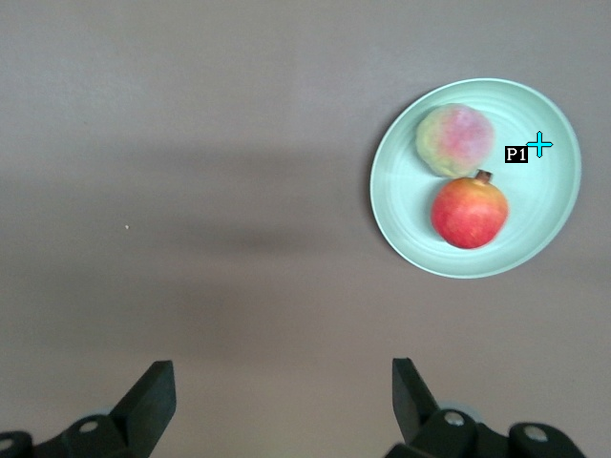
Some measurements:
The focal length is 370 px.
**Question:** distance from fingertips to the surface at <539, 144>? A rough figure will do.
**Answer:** 395 mm

